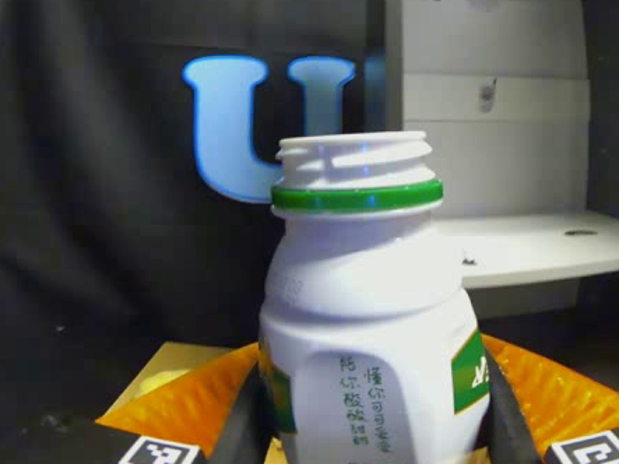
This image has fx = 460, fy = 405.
Question: camera to pixel x=37, y=179 longer than camera to pixel x=459, y=207?
Answer: yep

Question: What's the distance from my viewpoint to pixel x=243, y=215 in centimetres? Answer in a sentence.
Answer: Pixel x=243, y=215 sits 83.7 centimetres from the camera.

Question: Depth of pixel x=204, y=37 from the viewer in centimetres? Answer in a sentence.
Answer: The camera is separated from pixel x=204, y=37 by 74.8 centimetres.

Question: In this picture, how far from the camera is pixel x=432, y=23 in centimetres? Answer in a sentence.
Answer: The picture puts pixel x=432, y=23 at a depth of 60.9 centimetres.

Question: What is the depth value of pixel x=391, y=92 in centimetres? Answer in a sentence.
Answer: Measured from the camera, pixel x=391, y=92 is 32.6 centimetres away.

